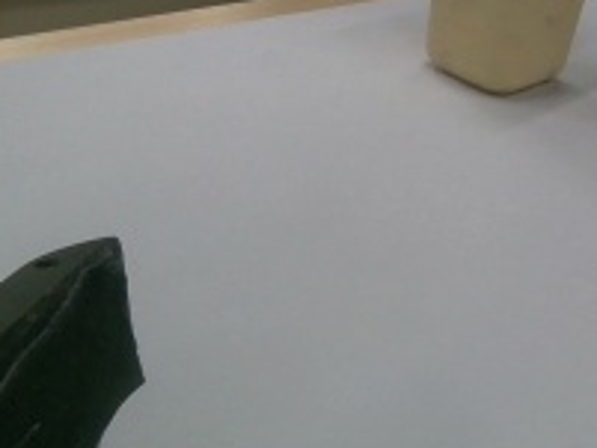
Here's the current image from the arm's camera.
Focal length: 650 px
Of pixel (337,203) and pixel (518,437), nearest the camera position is pixel (518,437).
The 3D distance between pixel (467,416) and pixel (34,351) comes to 0.168 m.
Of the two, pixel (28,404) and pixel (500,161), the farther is pixel (500,161).
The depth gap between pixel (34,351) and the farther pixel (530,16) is 0.309 m.
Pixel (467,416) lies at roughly 0.209 m from the camera.
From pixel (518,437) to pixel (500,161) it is 0.183 m.
